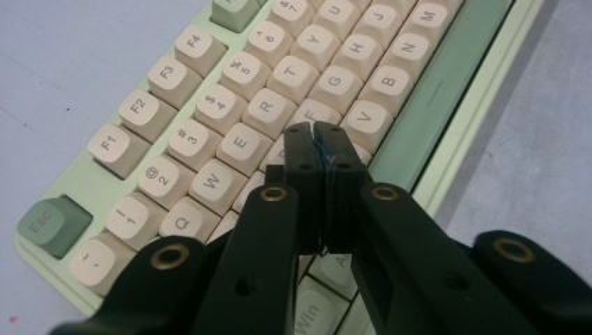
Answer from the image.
**Question:** Estimate the distance between the camera and pixel (228, 184). Give it in centimetres. Answer in JSON.
**Answer:** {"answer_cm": 11.6}

**Question:** Estimate the distance between the camera and pixel (109, 161). Give it in centimetres. Answer in JSON.
**Answer:** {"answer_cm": 12.0}

**Question:** Estimate the distance between the camera and pixel (228, 71). Give it in centimetres. Answer in JSON.
**Answer:** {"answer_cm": 12.9}

**Question:** Estimate the distance between the camera and pixel (264, 194). Give it in centimetres. Answer in JSON.
**Answer:** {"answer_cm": 7.7}

**Question:** Estimate the distance between the camera and pixel (20, 120). Give it in centimetres. Answer in JSON.
**Answer:** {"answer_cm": 18.7}

**Question:** Estimate the distance between the camera and pixel (472, 124). Give it in centimetres. Answer in JSON.
**Answer:** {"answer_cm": 11.9}

**Question:** Along the viewing direction, how far away is pixel (503, 98)? Give it in centimetres. Answer in JSON.
**Answer:** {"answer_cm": 14.2}

